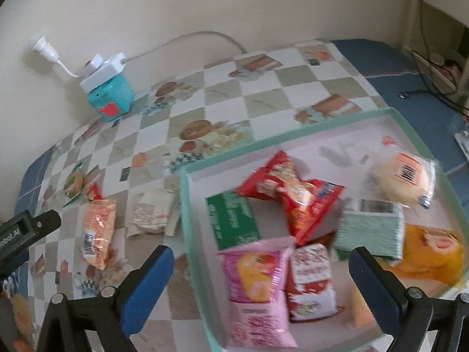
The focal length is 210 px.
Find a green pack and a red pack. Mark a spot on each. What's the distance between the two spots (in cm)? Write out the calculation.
Green pack: at (230, 213), depth ~ 20.0 cm
Red pack: at (306, 201), depth ~ 18.1 cm
Difference across the image ~ 7.0 cm
Depth difference = 20.0 - 18.1 = 1.9 cm
Straight-line distance = sqrt(difference across the image**2 + depth difference**2) = sqrt(7.0**2 + 1.9**2) = 7.3 cm
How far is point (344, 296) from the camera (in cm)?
16.9
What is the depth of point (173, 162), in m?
0.279
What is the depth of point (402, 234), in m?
0.147
